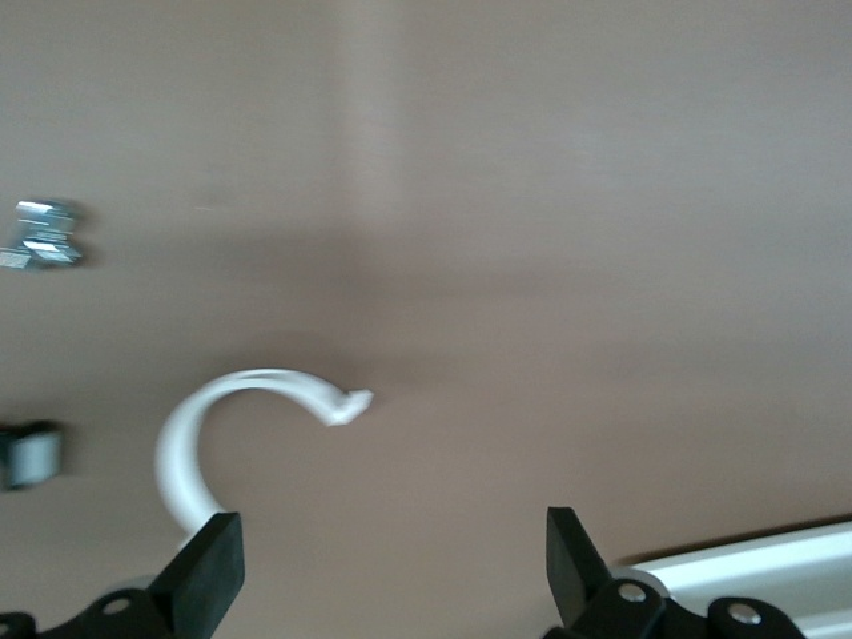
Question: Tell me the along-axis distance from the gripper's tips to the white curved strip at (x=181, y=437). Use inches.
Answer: About 9.8 in, forward only.

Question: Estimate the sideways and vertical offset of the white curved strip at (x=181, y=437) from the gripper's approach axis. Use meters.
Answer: The gripper should go 0.192 m to the left and 0.051 m down.

